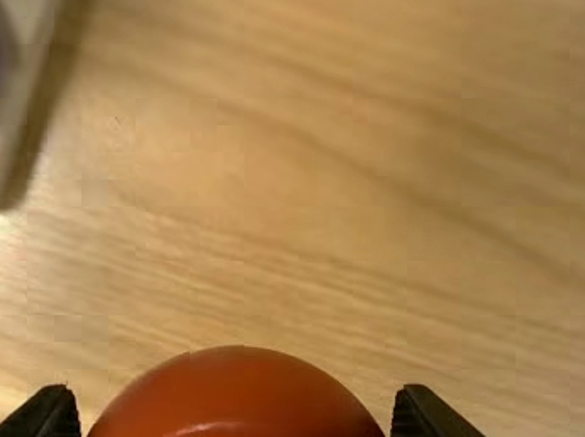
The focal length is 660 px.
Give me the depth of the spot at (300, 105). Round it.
20 cm
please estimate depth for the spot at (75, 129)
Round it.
20 cm
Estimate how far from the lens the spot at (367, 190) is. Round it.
21 cm
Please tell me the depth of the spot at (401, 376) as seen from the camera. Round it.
22 cm
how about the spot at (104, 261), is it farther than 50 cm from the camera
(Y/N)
N
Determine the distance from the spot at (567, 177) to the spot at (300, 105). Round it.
8 cm
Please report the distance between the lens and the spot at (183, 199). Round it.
20 cm
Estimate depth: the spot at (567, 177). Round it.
21 cm
